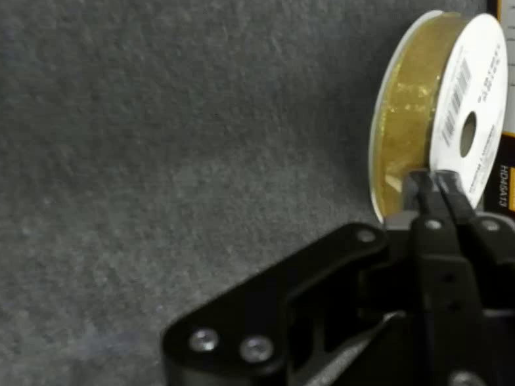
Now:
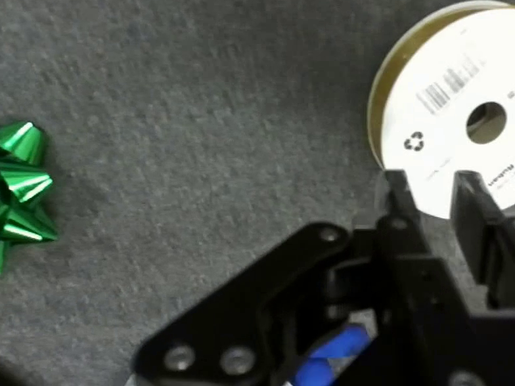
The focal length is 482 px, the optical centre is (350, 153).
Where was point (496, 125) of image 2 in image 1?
moved
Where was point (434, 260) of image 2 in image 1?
on the gripper
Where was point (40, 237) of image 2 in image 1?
out of view
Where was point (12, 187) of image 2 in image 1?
out of view
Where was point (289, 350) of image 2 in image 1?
on the gripper
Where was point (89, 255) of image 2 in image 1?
out of view
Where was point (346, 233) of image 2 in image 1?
on the gripper
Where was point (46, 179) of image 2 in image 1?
out of view
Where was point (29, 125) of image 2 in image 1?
out of view
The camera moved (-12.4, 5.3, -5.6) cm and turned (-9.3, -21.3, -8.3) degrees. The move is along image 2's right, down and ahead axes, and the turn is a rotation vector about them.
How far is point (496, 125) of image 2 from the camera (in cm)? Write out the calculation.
In image 1: it moved, so can't triangulate
Estimated depth: about 20.1 cm
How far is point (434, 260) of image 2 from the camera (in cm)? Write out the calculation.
In image 1: it moves with the camera, so can't triangulate
Estimated depth: about 10.3 cm
